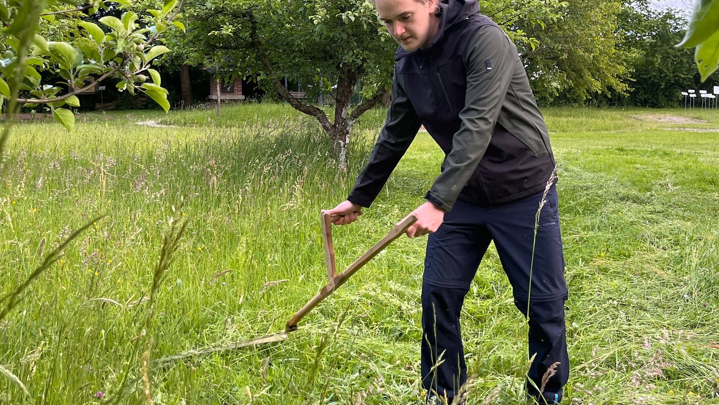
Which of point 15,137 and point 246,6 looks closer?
point 246,6

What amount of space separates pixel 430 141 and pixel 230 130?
6.24m

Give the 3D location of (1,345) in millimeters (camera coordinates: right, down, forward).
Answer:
(-1362, 544, 2556)

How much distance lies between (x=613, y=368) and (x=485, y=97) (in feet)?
5.42

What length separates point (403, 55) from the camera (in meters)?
2.75

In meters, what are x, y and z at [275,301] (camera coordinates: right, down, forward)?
(-0.49, 0.59, 3.88)

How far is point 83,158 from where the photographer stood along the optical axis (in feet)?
27.9

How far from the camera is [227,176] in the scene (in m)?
7.03

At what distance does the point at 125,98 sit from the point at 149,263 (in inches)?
1108

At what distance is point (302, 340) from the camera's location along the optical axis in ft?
11.2

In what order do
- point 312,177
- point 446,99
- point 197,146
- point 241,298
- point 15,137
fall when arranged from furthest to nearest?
point 15,137
point 197,146
point 312,177
point 241,298
point 446,99

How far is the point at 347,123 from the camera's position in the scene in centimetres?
868

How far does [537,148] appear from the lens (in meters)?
2.58

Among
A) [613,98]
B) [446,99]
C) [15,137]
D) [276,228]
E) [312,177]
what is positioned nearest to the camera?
[446,99]

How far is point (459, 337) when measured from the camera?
2720 mm

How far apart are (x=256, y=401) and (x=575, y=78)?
85.5 feet

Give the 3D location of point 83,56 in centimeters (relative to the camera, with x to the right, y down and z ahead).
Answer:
(-98, -52, 238)

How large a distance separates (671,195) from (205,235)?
6.06m

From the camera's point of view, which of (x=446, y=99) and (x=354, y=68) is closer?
(x=446, y=99)

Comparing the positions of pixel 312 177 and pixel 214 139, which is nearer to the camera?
pixel 312 177

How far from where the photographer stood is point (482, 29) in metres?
2.52

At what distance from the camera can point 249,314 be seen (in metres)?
3.69

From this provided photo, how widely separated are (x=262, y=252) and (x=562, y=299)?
8.68ft
